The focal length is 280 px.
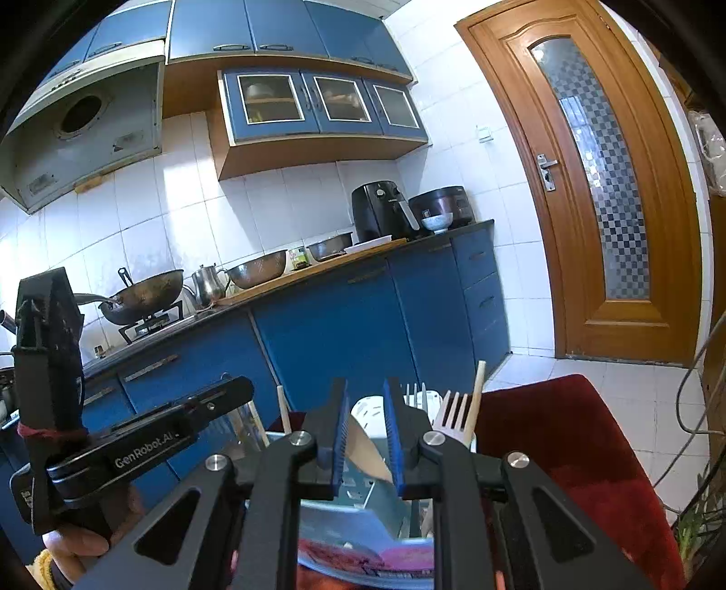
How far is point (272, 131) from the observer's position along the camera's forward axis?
835mm

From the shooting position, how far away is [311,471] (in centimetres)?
7.0

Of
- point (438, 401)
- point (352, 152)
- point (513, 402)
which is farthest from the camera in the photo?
point (352, 152)

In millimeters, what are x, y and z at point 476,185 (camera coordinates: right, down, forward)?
(604, -699, 1299)

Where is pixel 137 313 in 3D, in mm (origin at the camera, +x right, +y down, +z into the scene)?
(-654, -5, 609)

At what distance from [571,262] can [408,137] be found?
105.1 cm

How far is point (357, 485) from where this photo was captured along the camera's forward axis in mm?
201

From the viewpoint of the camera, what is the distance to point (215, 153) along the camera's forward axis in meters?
0.93

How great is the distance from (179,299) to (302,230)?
675 mm

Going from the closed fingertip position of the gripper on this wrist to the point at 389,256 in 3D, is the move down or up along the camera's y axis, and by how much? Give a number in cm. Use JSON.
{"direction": "up", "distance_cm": 23.0}

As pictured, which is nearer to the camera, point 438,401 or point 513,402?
point 438,401

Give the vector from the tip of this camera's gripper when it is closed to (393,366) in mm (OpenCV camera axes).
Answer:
(99, 136, 803)

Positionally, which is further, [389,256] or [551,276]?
[551,276]

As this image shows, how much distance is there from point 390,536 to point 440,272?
1039 millimetres

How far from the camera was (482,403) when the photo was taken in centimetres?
37.8

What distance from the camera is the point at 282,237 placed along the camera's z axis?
120.4cm

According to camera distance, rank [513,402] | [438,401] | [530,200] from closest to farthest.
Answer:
[438,401] < [513,402] < [530,200]

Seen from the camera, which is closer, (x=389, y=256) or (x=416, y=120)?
(x=389, y=256)

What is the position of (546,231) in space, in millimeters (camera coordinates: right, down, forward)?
(884, -406, 1096)

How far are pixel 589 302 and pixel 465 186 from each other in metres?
0.90

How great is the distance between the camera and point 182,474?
51.8 centimetres

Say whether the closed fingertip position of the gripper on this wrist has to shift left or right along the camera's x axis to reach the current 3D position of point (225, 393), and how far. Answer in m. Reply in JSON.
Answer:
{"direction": "left", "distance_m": 0.091}

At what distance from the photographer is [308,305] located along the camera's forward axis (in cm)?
73.9

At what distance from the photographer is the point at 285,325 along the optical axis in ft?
2.30

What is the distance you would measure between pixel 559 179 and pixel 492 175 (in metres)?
0.37

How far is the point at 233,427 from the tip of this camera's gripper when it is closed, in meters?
0.16

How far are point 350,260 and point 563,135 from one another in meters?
1.15
